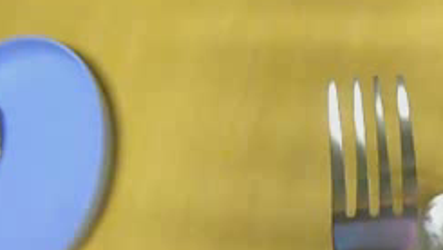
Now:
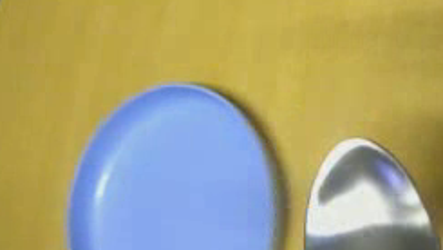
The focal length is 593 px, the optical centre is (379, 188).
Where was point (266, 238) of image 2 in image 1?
[93, 189]
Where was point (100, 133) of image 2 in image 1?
out of view
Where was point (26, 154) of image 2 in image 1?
out of view
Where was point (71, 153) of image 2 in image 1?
out of view
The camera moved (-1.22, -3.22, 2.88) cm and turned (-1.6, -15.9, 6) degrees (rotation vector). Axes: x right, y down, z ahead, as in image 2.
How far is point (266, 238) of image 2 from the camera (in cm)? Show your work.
In image 1: (93, 189)
Lens distortion: too large to triangulate
Depth: about 37.1 cm
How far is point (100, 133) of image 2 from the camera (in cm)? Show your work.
In image 1: out of view, so can't triangulate
Depth: about 43.6 cm
